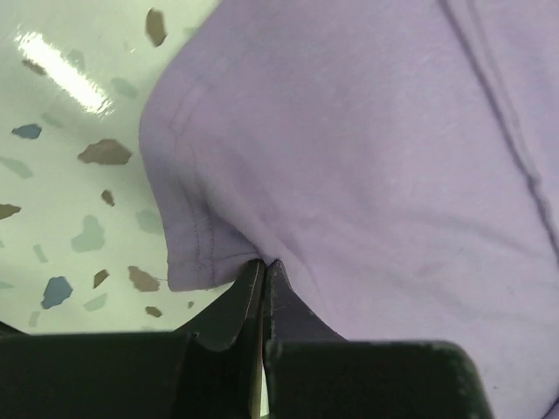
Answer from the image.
### Which is closest to the camera between the spot at pixel (450, 161) and the spot at pixel (493, 375)?
A) the spot at pixel (450, 161) B) the spot at pixel (493, 375)
A)

### Which is closest to the camera between the spot at pixel (97, 119) and the spot at pixel (146, 327)?
A) the spot at pixel (97, 119) B) the spot at pixel (146, 327)
A)

### Which is closest to the camera between the spot at pixel (5, 250) and the spot at pixel (372, 237)?
A) the spot at pixel (372, 237) B) the spot at pixel (5, 250)
B)

### At what distance from the camera does the shirt @ (349, 157) appear?
A) 31 centimetres B) 19 centimetres C) 79 centimetres D) 49 centimetres
B)

### I want to know how far the spot at pixel (130, 197) is from the camera.
A) 10 centimetres B) 17 centimetres
B)

### Find the distance between the shirt @ (349, 157) and the spot at pixel (97, 119).
A) 7 centimetres B) 13 centimetres C) 44 centimetres D) 24 centimetres
B)

